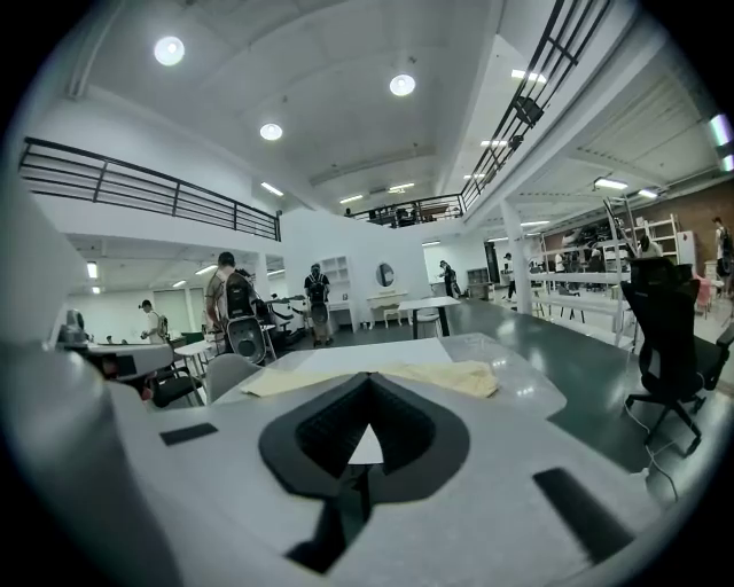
Operator: Let me know the depth of the pants at [447, 377]. Say it as you would aloud. Answer unknown if you can't see it.
Robot: fifty centimetres
Operator: Work out how far the spot at pixel [408, 149] is from the camera's viewpoint. Say it as you would aloud.
Robot: five hundred fifty-seven centimetres
Operator: What is the direct line distance between the spot at pixel [296, 334] and the spot at pixel [389, 150]? Say it as you would aloud.
Robot: six hundred ninety-five centimetres
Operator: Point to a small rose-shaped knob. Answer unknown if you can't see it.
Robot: unknown
